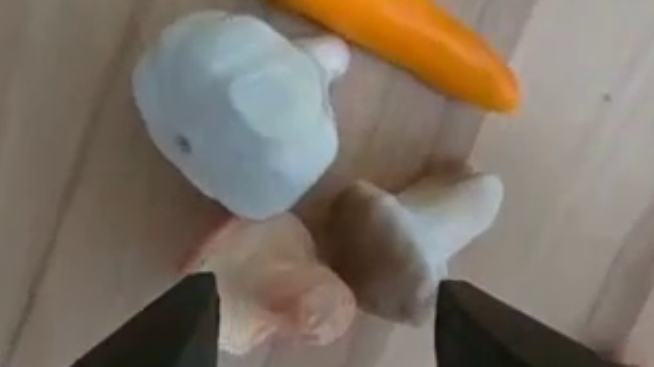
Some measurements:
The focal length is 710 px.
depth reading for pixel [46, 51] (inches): 5.2
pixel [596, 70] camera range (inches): 5.6
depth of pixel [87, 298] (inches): 5.6
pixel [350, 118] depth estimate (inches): 5.5
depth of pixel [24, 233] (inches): 5.5
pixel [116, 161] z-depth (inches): 5.4
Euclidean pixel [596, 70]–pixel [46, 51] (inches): 4.2
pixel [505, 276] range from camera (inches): 5.8
